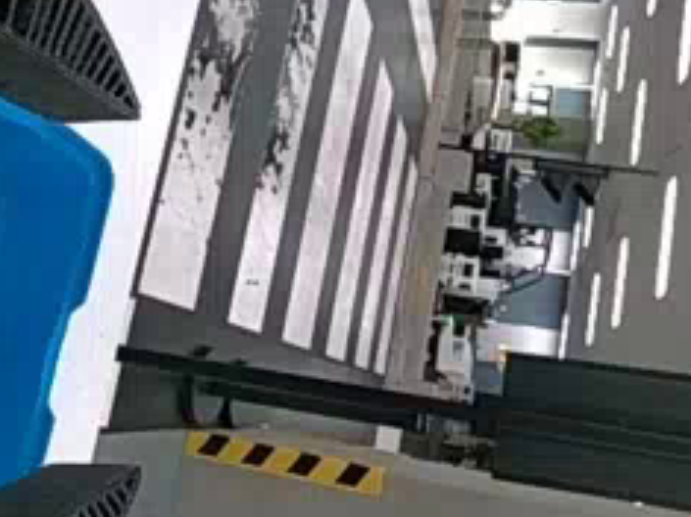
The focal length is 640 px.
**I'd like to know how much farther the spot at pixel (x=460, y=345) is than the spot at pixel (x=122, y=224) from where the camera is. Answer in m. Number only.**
8.8

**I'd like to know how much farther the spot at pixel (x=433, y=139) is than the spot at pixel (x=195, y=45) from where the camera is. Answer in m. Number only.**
4.8

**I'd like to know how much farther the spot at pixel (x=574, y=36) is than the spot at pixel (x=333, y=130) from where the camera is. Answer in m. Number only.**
5.5

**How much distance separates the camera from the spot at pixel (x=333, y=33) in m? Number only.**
3.6

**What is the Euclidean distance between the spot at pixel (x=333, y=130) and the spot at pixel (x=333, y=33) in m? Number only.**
0.5

